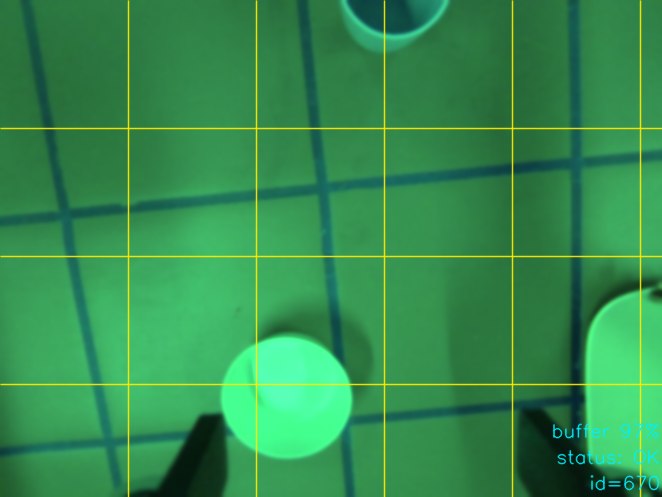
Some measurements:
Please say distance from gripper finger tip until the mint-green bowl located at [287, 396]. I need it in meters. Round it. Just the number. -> 0.34
